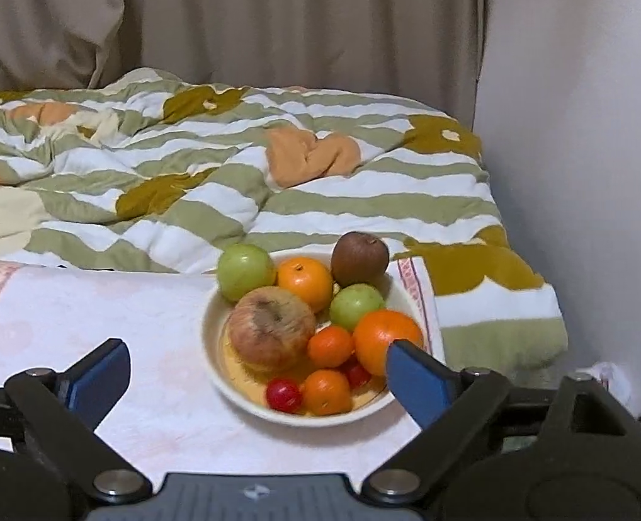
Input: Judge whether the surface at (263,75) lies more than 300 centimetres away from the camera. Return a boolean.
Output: False
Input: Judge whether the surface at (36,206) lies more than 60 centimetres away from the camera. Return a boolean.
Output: True
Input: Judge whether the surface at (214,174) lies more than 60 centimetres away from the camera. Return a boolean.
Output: True
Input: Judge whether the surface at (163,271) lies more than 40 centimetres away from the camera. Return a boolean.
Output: True
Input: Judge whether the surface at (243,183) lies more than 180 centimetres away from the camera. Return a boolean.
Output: False
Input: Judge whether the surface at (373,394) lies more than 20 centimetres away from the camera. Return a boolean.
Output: True
